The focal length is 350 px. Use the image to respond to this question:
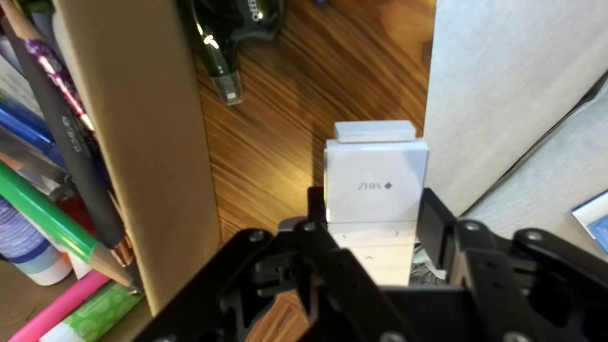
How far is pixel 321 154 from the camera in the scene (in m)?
0.220

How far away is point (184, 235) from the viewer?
0.539 ft

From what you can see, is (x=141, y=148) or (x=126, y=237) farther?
(x=126, y=237)

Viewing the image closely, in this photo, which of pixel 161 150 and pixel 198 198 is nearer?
pixel 161 150

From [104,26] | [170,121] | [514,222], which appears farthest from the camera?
[514,222]

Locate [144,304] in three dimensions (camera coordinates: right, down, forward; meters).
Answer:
(-0.087, 0.070, 0.186)

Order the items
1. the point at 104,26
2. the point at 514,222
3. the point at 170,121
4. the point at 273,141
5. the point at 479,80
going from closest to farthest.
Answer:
the point at 104,26 < the point at 170,121 < the point at 273,141 < the point at 479,80 < the point at 514,222

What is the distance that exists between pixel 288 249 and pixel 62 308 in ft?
0.399

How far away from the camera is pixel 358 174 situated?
14.7cm

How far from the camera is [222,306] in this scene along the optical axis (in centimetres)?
8.8

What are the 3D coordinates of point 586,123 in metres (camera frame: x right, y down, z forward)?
(0.427, -0.076, 0.534)

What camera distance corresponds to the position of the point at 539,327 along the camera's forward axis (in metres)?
0.075

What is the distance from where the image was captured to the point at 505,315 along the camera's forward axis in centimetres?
7.6

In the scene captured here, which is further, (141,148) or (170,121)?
(170,121)

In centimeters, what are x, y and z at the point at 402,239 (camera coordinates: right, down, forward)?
(4.5, 3.1, 16.3)

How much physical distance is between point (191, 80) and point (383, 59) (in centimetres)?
10.5

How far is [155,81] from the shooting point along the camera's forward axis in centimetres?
13.5

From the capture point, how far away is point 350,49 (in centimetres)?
19.1

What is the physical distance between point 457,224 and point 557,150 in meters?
0.555

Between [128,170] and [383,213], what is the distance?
0.339ft

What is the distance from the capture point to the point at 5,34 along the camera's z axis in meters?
0.129

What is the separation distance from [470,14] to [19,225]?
530mm

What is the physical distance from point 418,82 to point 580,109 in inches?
19.78
